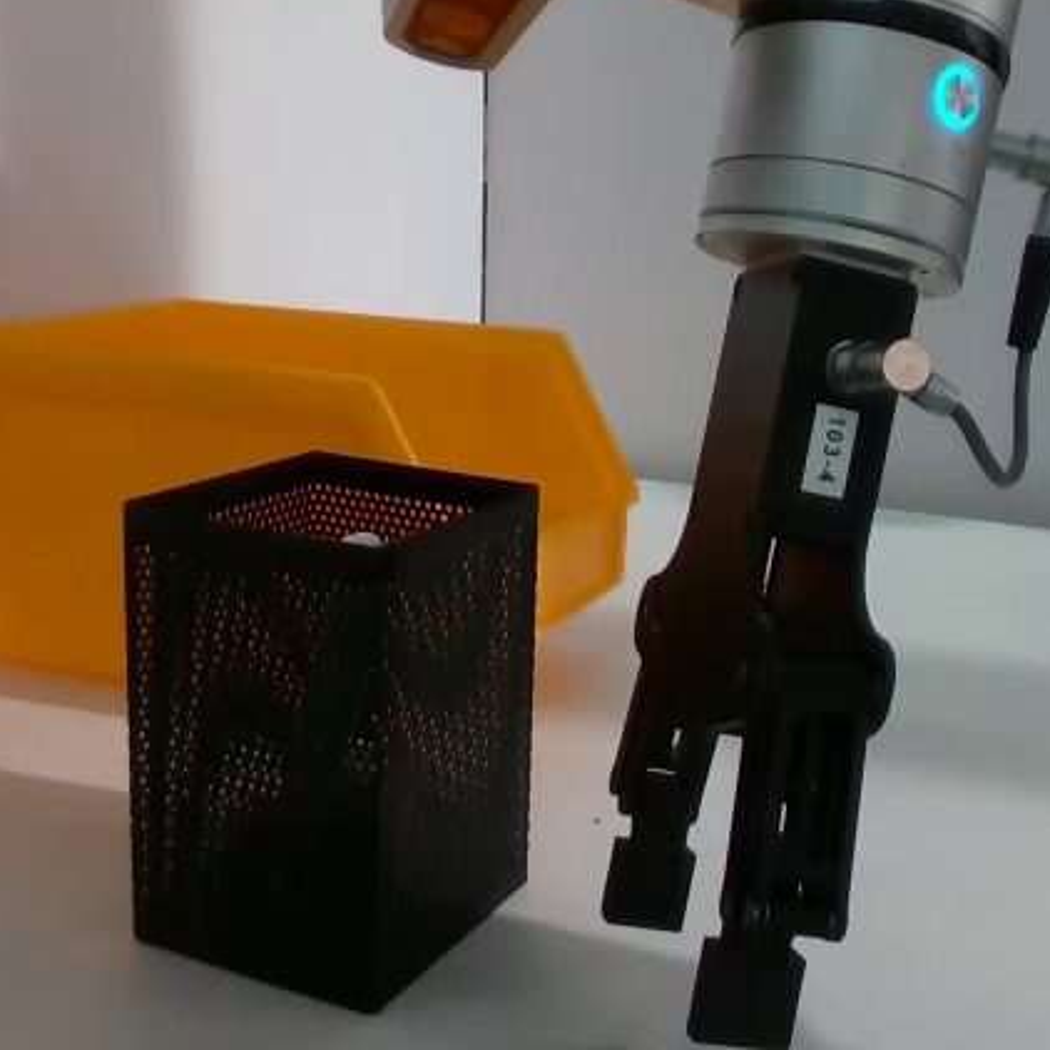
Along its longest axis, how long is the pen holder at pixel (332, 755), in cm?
around 13.8 cm
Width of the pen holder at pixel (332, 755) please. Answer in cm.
around 9.8 cm
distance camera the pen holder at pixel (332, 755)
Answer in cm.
around 33.4 cm
